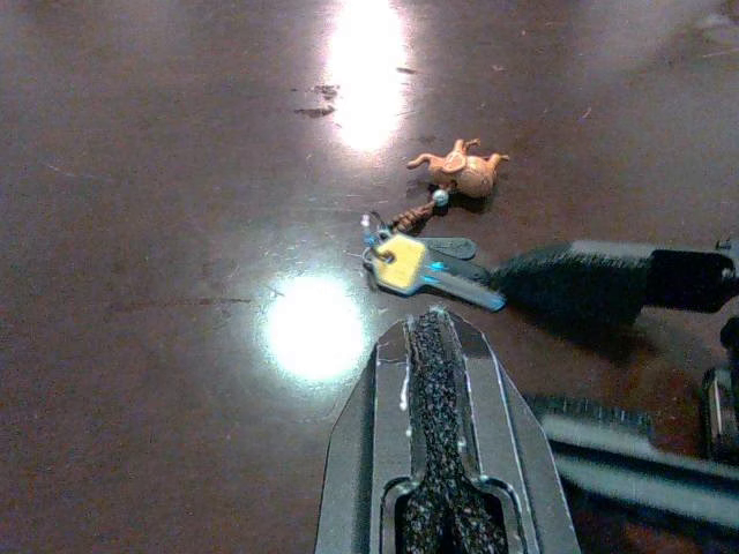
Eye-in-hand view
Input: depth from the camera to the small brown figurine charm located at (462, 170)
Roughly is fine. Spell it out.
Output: twenty centimetres
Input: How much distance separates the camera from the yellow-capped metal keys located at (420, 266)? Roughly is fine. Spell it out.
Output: eighteen centimetres
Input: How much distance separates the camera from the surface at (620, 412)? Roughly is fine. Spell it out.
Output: twelve centimetres
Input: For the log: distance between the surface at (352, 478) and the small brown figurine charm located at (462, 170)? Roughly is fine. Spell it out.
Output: fifteen centimetres
